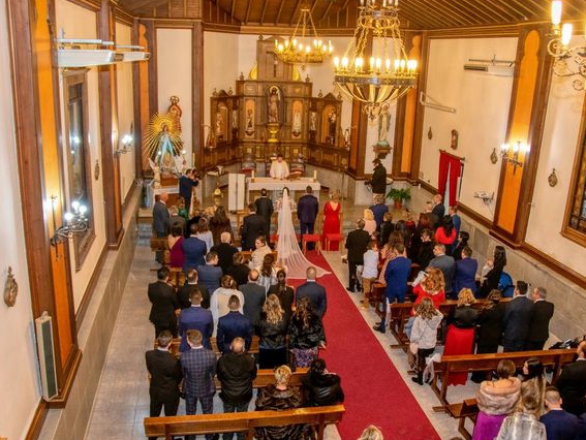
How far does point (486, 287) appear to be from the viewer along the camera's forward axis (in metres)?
9.91

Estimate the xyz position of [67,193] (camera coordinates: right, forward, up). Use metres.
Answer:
(-2.67, 6.89, 0.31)

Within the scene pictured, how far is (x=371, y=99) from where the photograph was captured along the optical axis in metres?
8.29

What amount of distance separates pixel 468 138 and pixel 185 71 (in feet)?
26.7

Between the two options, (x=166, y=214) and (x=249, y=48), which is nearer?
(x=166, y=214)

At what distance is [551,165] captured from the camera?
10.5 metres

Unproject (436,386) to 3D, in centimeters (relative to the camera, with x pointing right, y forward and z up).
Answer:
(206, 826, -239)

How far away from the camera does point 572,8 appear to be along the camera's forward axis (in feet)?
30.9

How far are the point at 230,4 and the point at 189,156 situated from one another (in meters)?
5.21

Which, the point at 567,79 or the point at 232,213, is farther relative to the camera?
the point at 232,213

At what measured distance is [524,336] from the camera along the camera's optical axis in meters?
8.21

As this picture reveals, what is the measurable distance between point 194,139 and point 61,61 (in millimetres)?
11043

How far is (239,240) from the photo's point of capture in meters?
12.8

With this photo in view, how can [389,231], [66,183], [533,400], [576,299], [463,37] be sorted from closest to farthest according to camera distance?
[533,400], [66,183], [576,299], [389,231], [463,37]

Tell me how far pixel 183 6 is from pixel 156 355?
12.3 meters

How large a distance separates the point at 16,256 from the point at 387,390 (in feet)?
17.9

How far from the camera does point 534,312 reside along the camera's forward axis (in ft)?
26.4

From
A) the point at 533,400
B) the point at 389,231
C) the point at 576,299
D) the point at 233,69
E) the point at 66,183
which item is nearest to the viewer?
the point at 533,400

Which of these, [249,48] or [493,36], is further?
[249,48]

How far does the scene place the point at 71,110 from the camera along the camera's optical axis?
777cm

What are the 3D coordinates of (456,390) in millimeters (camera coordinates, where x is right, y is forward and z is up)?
(2379, 8394, -2492)

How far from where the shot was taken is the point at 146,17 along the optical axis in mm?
15886

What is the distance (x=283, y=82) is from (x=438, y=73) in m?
5.96
